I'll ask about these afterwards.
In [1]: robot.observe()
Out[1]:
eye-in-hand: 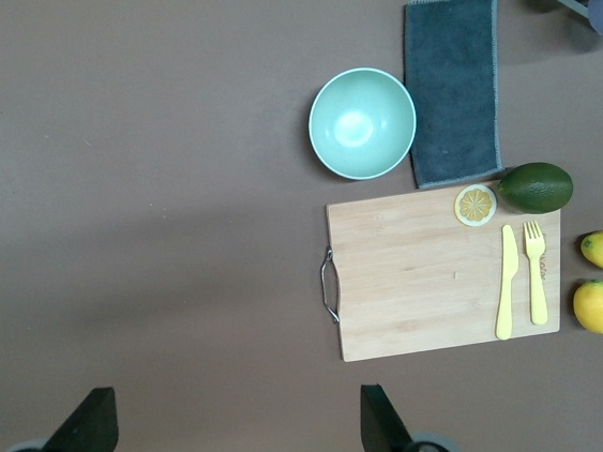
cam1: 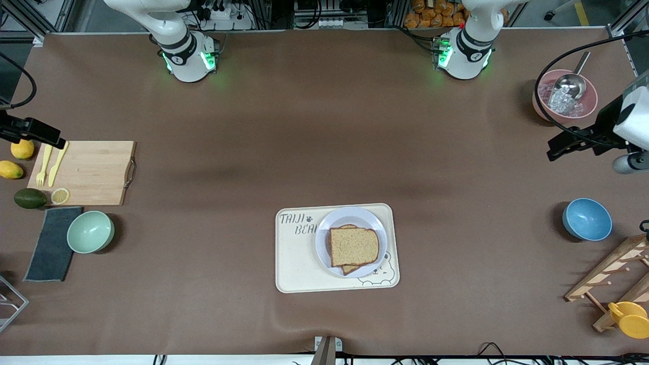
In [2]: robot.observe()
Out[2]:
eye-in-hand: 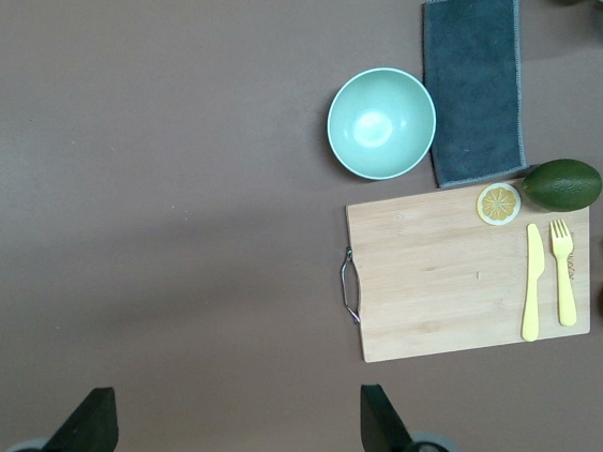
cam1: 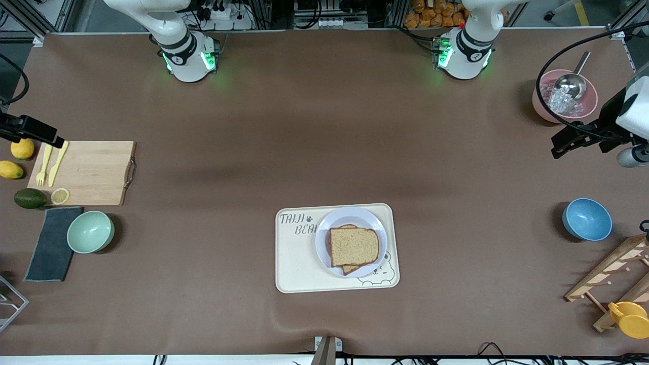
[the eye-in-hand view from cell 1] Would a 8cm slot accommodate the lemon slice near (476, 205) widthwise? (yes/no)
Yes.
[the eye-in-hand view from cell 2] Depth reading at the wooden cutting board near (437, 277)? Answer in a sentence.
The photo places the wooden cutting board near (437, 277) at a depth of 58.7cm.
